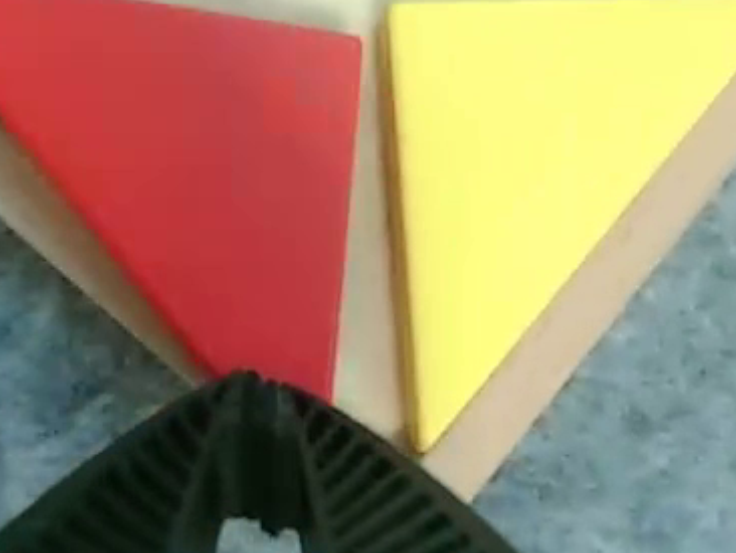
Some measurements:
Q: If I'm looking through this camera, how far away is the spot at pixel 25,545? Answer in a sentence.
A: The distance between the camera and the spot at pixel 25,545 comes out to 8.8 cm.
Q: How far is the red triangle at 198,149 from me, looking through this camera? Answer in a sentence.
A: The range from the camera to the red triangle at 198,149 is 12.6 cm.
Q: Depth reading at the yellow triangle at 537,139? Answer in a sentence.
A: The distance between the lens and the yellow triangle at 537,139 is 14.0 cm.
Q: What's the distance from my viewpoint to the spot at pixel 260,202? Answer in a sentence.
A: The z-distance from the camera to the spot at pixel 260,202 is 12.8 cm.
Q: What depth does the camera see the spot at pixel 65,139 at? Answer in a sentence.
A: Measured from the camera, the spot at pixel 65,139 is 12.1 cm away.
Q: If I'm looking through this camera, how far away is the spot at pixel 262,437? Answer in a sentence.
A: The image puts the spot at pixel 262,437 at a depth of 12.0 cm.
